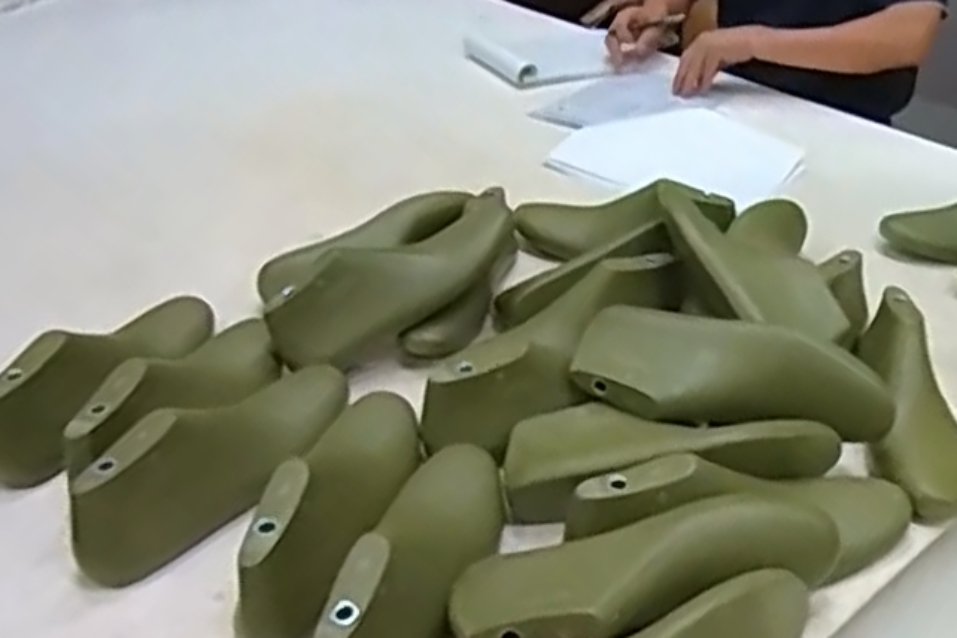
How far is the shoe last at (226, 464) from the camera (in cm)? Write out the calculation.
Endpoints: (73, 554), (341, 371)
Real span ≈ 25.4 cm
Span in the image = √((341 − 73)² + (554 − 371)²) = 325 px
Focal length ≈ 980 px
Distance from the camera = focal length × real span / span in the image = 980 × 25.4 / 325 = 76.6 cm
